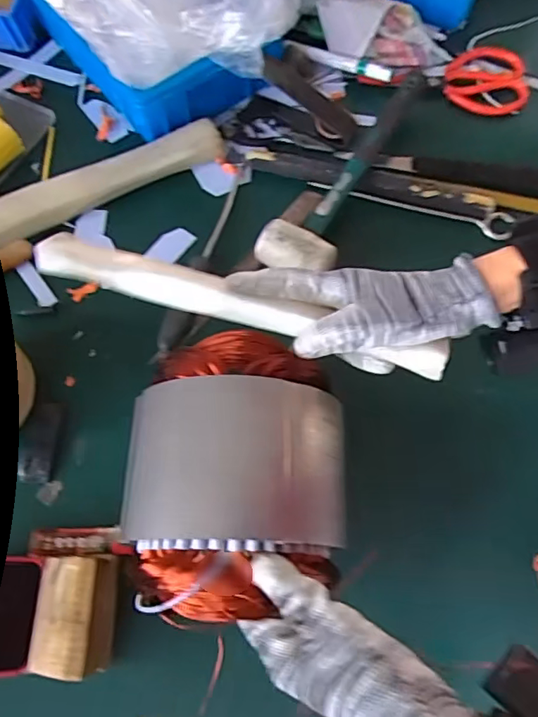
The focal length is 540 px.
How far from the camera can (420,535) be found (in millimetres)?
468

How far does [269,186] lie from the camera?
59.8 cm

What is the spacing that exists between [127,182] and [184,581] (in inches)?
16.45

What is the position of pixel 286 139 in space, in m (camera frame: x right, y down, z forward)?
(0.019, -0.245, 0.609)

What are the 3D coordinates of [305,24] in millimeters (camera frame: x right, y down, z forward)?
(44, -394, 642)

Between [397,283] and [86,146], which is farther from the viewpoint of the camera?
[86,146]

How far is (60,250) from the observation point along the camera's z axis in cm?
39.8

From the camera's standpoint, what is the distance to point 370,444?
19.00 inches

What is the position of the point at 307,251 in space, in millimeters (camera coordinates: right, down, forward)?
(36, -100, 509)

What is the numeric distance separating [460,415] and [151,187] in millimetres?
393

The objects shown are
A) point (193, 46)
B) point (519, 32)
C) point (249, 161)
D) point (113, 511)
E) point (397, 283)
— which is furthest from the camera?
point (519, 32)

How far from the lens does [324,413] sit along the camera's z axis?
1.206 feet

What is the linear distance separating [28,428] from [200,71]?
1.249ft

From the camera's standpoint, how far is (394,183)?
1.891ft

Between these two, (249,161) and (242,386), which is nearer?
(242,386)

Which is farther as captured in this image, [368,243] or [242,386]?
[368,243]

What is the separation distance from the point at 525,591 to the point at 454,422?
0.149 metres

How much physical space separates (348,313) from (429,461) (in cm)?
20.8

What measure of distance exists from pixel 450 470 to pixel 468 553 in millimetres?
71

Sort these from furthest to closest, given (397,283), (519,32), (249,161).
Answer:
(519,32) → (249,161) → (397,283)

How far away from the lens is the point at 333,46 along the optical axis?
0.655 m

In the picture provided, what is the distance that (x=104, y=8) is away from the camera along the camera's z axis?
0.496 metres

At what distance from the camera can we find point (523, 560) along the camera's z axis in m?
0.463
